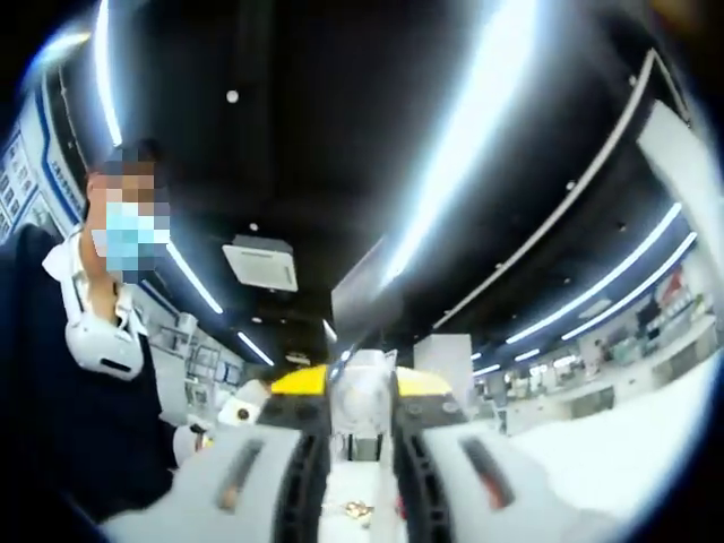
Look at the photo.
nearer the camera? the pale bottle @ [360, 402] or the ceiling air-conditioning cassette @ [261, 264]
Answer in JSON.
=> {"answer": "pale bottle"}
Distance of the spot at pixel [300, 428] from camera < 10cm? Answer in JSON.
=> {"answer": true}
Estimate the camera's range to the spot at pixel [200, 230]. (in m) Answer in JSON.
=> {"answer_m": 2.704}
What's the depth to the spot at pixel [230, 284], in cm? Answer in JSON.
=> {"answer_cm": 379.2}
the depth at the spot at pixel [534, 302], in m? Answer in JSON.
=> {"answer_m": 3.637}
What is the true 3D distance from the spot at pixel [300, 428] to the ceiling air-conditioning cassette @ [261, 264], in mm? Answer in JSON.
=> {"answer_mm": 3119}
